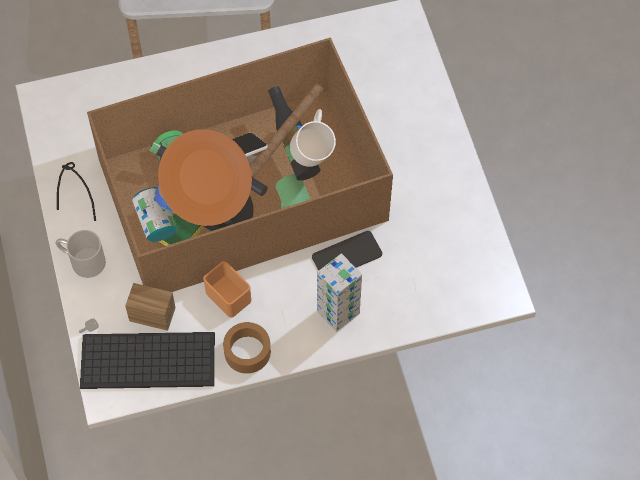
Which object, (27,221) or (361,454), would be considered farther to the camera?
(27,221)

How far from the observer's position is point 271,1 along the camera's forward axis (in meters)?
4.225

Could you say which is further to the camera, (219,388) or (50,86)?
(50,86)

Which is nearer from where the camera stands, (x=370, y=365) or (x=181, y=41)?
(x=370, y=365)

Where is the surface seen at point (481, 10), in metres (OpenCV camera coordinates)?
(0.513, -0.730, 4.774)

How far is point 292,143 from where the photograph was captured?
344.1cm

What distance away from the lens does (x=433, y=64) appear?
378.5 cm

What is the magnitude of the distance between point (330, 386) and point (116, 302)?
90.4 cm

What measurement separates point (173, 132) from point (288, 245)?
1.315 feet

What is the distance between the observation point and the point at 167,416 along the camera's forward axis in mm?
4141

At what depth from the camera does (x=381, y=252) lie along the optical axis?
11.584 ft

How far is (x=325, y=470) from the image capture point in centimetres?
407.1

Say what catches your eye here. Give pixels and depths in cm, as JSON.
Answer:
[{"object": "phone", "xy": [352, 248], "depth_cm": 353.5}, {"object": "bin", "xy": [227, 289], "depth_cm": 349.1}]

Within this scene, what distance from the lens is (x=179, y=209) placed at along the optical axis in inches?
134.45

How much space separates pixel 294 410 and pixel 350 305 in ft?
2.787

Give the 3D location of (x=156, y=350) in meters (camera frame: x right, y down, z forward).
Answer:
(-0.371, 0.251, 3.408)

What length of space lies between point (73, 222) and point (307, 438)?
3.178 ft

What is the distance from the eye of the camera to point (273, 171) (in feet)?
11.932
